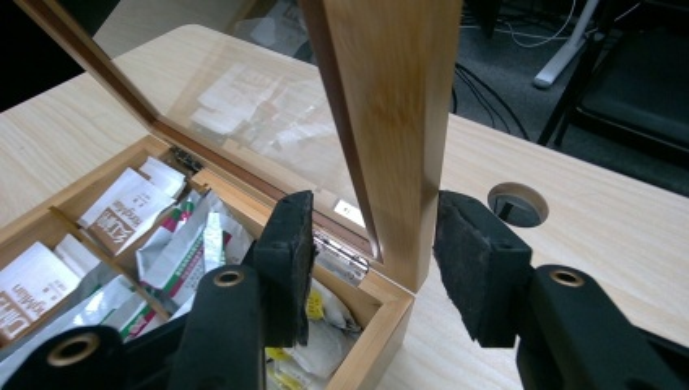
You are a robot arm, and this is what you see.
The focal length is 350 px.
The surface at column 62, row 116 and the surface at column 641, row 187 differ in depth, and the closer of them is the surface at column 641, row 187.
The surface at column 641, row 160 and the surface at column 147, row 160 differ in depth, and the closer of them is the surface at column 147, row 160.
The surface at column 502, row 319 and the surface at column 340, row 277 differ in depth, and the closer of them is the surface at column 502, row 319.
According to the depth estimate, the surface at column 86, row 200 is 24 centimeters from the camera.
